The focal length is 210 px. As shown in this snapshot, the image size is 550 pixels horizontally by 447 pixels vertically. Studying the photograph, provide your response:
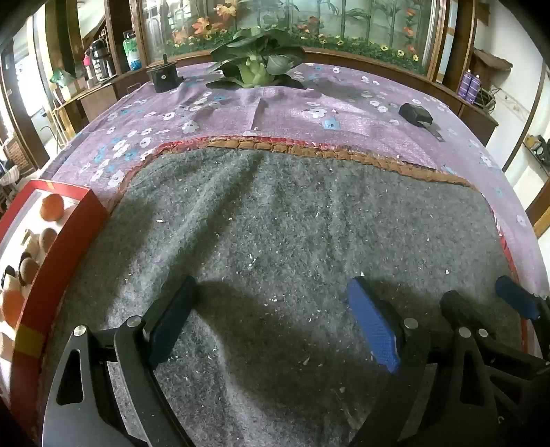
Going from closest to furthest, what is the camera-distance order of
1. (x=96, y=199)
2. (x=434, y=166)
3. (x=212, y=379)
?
1. (x=212, y=379)
2. (x=96, y=199)
3. (x=434, y=166)

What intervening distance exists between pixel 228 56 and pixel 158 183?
0.26 meters

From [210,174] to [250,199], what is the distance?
0.04 m

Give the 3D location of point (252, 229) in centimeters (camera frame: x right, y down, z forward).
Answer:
(-1.4, 0.4, 13.4)

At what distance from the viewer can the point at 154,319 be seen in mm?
68

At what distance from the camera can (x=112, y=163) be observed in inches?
7.64

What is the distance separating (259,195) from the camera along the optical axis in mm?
149

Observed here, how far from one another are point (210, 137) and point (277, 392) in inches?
8.10

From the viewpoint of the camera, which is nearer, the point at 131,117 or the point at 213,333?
the point at 213,333

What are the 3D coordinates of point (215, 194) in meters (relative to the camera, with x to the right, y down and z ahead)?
(-0.043, -0.021, 0.148)

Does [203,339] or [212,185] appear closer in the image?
[203,339]

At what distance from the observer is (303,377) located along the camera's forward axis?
0.08 m

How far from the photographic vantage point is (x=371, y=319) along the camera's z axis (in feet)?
0.26

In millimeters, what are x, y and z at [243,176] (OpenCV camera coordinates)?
(-24, -36, 159)

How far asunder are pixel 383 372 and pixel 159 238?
15.7 cm

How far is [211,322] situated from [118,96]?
152.2 cm

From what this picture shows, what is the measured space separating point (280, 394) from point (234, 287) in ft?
0.20

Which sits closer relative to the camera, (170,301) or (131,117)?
(170,301)

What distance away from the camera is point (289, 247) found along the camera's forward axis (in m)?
0.13

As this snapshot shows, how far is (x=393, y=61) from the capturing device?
0.81 metres

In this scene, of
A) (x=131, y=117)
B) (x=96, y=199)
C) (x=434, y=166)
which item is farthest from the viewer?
(x=131, y=117)

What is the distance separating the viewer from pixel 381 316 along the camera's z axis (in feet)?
0.24

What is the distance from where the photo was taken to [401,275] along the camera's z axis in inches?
4.54
